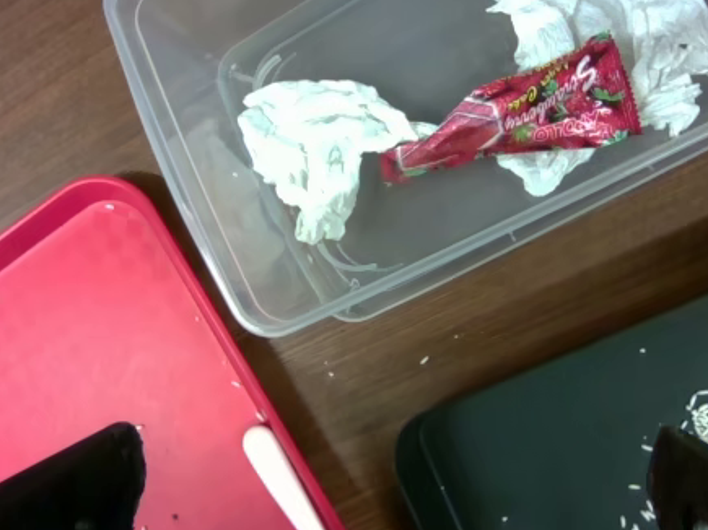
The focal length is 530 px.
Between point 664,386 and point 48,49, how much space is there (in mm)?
446

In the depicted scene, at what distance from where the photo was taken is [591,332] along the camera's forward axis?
0.29 metres

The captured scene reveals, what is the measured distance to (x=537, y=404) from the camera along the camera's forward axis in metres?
0.29

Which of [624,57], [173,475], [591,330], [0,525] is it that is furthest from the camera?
[173,475]

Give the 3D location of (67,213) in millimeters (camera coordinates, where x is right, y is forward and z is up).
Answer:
(-187, 361, 34)

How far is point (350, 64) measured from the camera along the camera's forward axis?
0.32m

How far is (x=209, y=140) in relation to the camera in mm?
285

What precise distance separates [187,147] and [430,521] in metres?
0.24

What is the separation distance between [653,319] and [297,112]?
229 mm

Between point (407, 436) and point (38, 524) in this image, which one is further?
point (407, 436)

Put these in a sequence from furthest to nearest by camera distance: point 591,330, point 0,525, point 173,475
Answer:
point 173,475, point 591,330, point 0,525

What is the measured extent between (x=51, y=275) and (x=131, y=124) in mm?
114

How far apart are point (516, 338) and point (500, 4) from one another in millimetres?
189

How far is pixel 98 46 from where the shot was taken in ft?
1.20

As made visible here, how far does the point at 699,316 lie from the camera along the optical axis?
0.895 ft

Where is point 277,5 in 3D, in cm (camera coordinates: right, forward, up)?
(-4.6, 32.1, 15.8)

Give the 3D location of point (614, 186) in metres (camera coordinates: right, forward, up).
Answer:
(0.146, 0.284, 0.044)

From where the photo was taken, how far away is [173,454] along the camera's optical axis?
343 mm

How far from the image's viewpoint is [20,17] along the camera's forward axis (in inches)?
14.95

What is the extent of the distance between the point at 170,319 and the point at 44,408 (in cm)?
10.9

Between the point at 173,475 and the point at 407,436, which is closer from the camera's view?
the point at 407,436

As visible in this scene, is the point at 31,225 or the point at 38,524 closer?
the point at 38,524

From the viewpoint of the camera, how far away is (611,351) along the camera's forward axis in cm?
28.3
